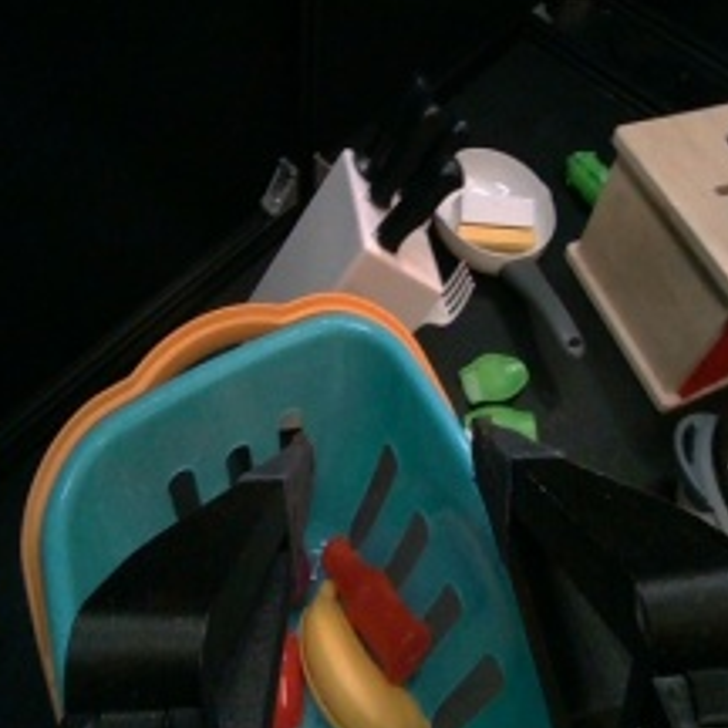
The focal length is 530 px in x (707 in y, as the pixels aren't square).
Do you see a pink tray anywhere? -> No
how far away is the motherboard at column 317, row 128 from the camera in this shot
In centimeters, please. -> No motherboard in view, so I can't say.
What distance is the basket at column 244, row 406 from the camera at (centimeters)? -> 26.3 centimeters
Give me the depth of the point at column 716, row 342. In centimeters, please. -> 37.1 centimeters
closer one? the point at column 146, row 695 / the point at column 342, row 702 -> The point at column 146, row 695
